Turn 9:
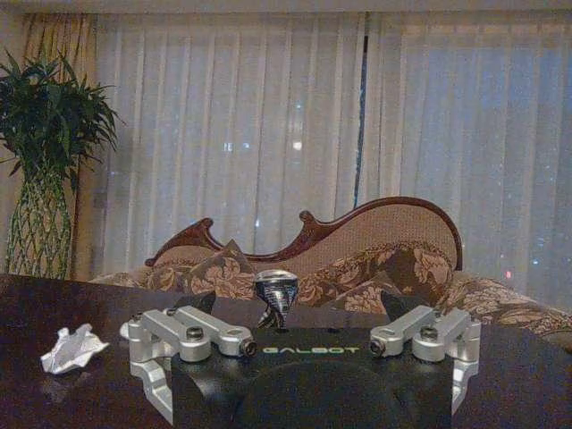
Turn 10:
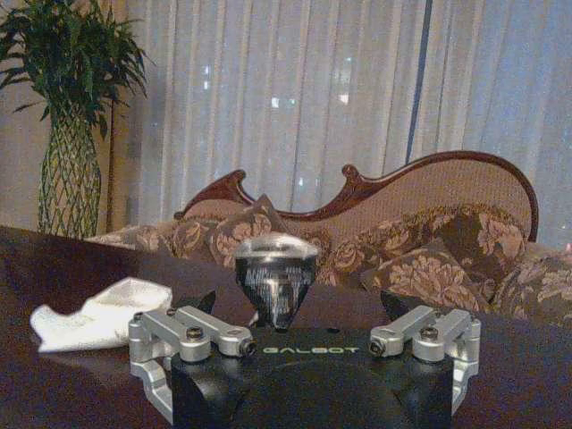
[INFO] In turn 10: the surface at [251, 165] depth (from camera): 8.0 ft.
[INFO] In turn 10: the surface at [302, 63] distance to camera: 7.4 ft.
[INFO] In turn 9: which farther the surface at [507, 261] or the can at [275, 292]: The surface at [507, 261].
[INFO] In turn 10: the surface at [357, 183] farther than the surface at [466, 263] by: 1.3 ft.
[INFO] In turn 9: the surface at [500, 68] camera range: 7.8 ft.
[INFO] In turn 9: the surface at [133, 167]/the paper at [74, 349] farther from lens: The surface at [133, 167].
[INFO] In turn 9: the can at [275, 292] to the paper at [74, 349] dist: 0.7 ft.
